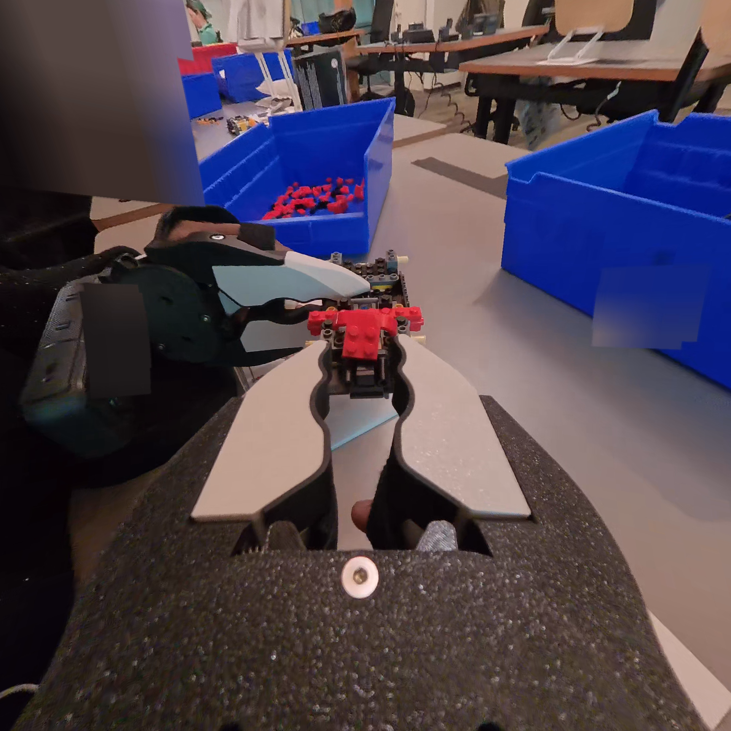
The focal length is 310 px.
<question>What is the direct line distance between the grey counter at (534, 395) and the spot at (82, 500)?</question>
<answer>about 12.8 in</answer>
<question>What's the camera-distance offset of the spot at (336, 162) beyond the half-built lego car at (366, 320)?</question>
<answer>about 15.1 in</answer>
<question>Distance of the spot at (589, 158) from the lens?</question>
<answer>about 12.4 in</answer>
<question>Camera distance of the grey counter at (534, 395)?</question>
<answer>about 9.1 in</answer>
